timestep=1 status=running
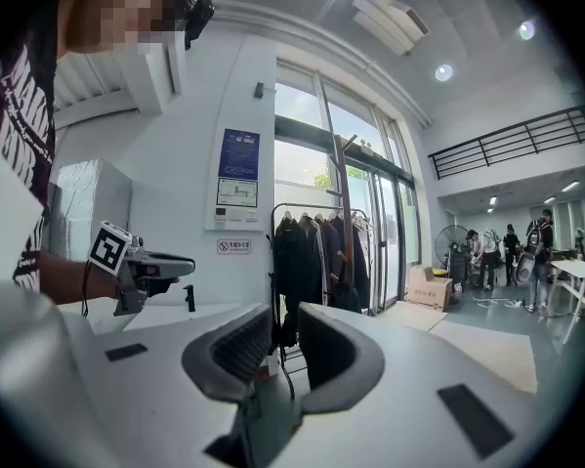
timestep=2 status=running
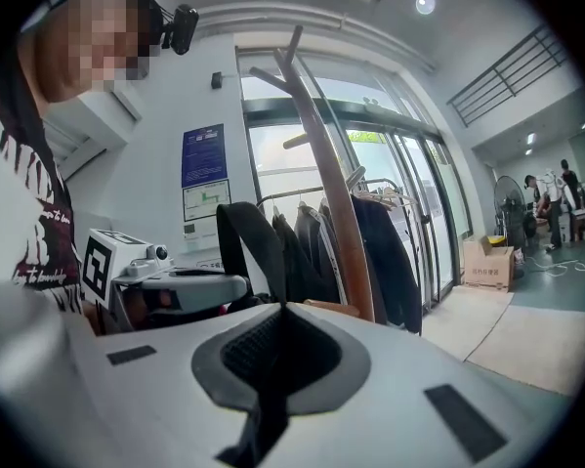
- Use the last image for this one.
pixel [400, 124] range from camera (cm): 156
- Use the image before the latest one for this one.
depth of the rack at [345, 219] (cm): 59
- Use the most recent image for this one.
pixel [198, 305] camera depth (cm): 12
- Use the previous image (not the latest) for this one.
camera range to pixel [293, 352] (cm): 128
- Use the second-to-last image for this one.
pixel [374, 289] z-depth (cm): 212
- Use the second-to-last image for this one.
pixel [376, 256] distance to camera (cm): 213
